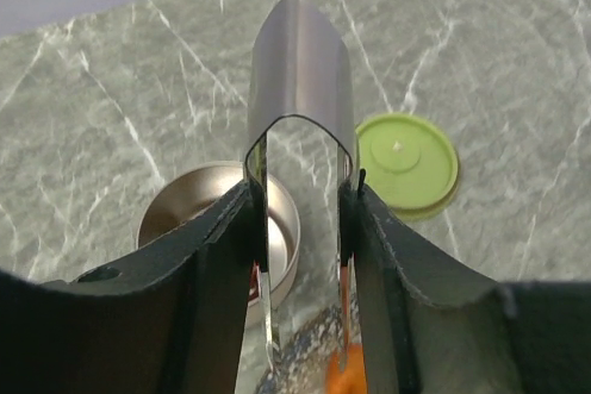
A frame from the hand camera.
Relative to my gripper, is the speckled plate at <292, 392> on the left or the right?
Left, that's it.

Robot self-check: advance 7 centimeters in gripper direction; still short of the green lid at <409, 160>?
yes

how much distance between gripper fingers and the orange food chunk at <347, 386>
It measures 0.228 meters.

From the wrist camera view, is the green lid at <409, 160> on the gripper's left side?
no

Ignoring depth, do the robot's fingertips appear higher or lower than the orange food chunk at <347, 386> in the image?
In the image, the robot's fingertips appear higher than the orange food chunk at <347, 386>.

